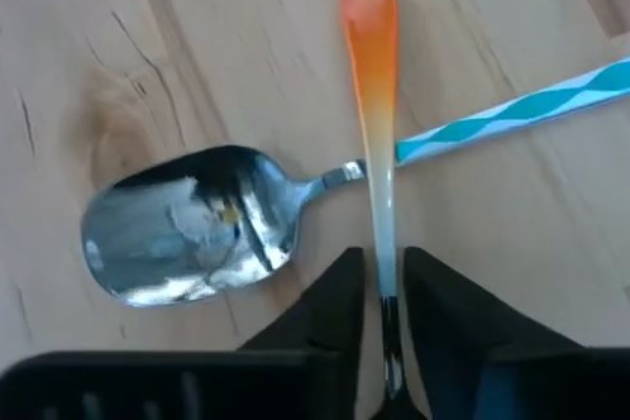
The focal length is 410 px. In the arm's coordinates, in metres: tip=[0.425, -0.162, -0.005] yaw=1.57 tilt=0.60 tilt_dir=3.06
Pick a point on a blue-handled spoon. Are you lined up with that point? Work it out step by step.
Blue-handled spoon: at (359, 172)
Going straight down, the gripper lands at: (387, 267)
Gap right in the picture ≈ -0.008 m
Gap up in the picture ≈ 0.023 m
Picture right, in the arm's axes = (cos(yaw), sin(yaw)) = (cos(1.57), sin(1.57)) = (0.001, 1.000)
Picture up, in the arm's axes = (-sin(yaw), cos(yaw)) = (-1.000, 0.001)
Move = gap right × picture right + gap up × picture up = -0.008 × (0.001, 1.000) + 0.023 × (-1.000, 0.001) = (-0.023, -0.008) m
Goal = tip + move = (0.425, -0.162) + (-0.023, -0.008) = (0.402, -0.170) m
Length of the move = √((-0.023)² + (-0.008)²) = 0.024 m
Lined up (within 0.02 m)? 0.024 ≥ 0.02, so no
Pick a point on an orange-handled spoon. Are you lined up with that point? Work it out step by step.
Orange-handled spoon: at (367, 115)
Going straight down, the gripper lands at: (387, 267)
Gap right in the picture ≈ -0.006 m
Gap up in the picture ≈ 0.037 m
Picture right, in the arm's axes = (cos(yaw), sin(yaw)) = (cos(1.57), sin(1.57)) = (0.001, 1.000)
Picture up, in the arm's axes = (-sin(yaw), cos(yaw)) = (-1.000, 0.001)
Move = gap right × picture right + gap up × picture up = -0.006 × (0.001, 1.000) + 0.037 × (-1.000, 0.001) = (-0.037, -0.006) m
Goal = tip + move = (0.425, -0.162) + (-0.037, -0.006) = (0.388, -0.168) m
Length of the move = √((-0.037)² + (-0.006)²) = 0.037 m
Lined up (within 0.02 m)? 0.037 ≥ 0.02, so no
